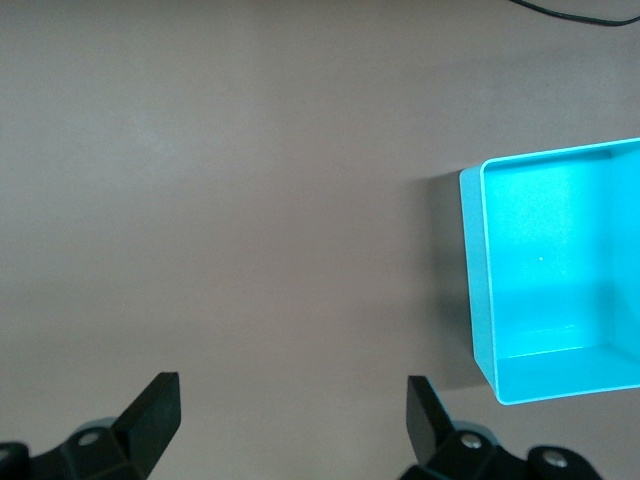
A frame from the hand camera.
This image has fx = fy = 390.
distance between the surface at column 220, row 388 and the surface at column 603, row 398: 614 millimetres.
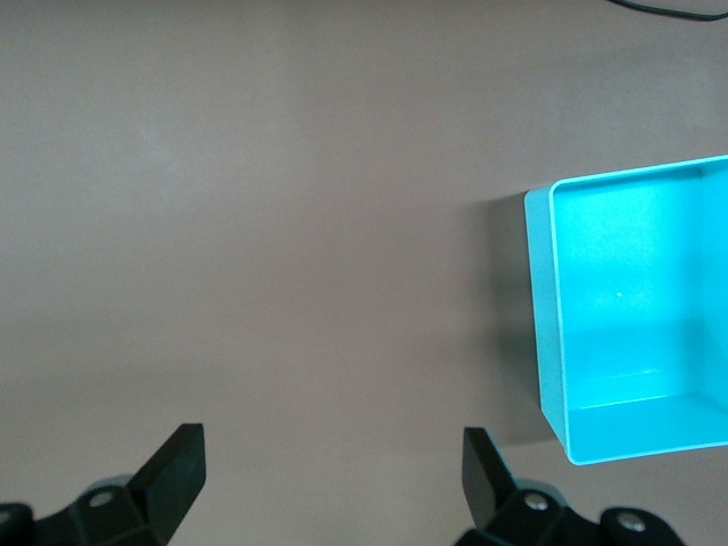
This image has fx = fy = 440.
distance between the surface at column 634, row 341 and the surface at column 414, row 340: 292 millimetres.
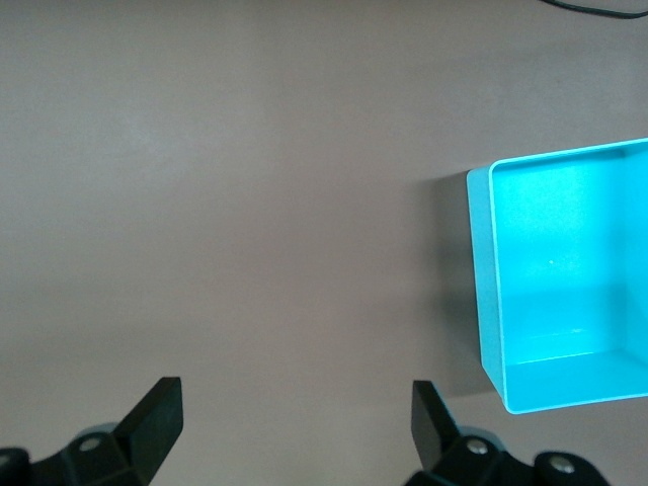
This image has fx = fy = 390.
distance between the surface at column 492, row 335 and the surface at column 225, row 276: 379 millimetres.
